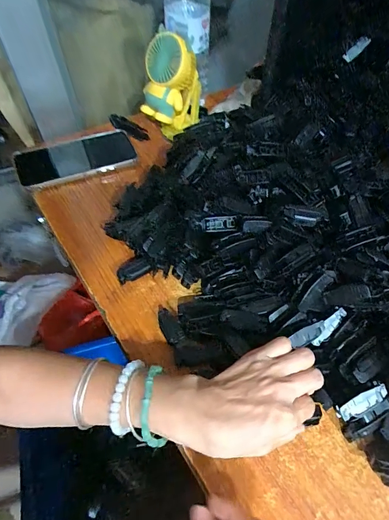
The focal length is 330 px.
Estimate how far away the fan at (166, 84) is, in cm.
49.0
